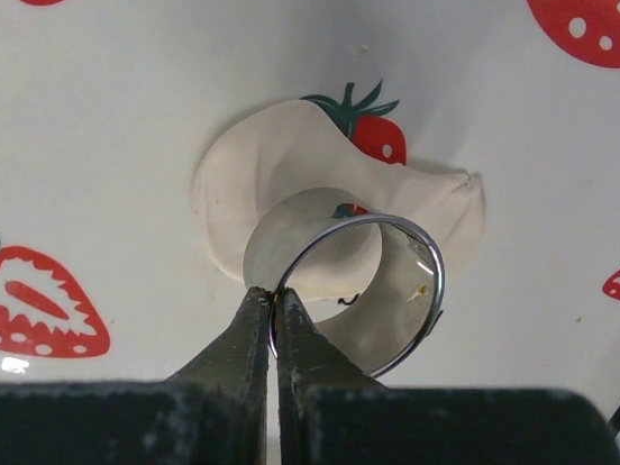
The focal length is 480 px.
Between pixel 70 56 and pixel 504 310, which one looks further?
pixel 504 310

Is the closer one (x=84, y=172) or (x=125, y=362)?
(x=84, y=172)

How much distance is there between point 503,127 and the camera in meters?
0.199

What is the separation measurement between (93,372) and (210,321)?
0.175 ft

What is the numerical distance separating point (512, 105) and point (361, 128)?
0.062 metres

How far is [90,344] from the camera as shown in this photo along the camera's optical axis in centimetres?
18.9

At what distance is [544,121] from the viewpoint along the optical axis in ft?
0.665

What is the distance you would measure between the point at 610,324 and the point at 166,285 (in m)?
0.219

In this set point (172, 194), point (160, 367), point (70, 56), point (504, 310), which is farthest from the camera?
point (504, 310)

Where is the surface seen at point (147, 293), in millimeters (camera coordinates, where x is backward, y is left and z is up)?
(-187, 65, -24)

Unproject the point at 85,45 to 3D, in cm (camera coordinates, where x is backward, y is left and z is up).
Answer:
(-15.3, 7.3, 6.1)

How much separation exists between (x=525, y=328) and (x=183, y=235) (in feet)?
0.553

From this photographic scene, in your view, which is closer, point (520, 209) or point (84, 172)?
point (84, 172)

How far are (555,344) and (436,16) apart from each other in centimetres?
16.9

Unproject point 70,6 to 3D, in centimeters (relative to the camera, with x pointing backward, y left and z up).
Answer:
(-14.8, 7.6, 7.2)

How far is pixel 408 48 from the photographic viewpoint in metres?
0.179

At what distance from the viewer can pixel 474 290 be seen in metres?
0.224

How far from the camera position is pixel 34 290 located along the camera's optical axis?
17.6 cm

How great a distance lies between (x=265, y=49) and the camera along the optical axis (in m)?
0.168

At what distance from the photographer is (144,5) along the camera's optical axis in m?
0.154

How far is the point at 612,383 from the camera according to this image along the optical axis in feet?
0.871

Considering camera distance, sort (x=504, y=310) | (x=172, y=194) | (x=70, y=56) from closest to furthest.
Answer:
(x=70, y=56) → (x=172, y=194) → (x=504, y=310)

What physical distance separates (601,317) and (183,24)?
0.235 metres
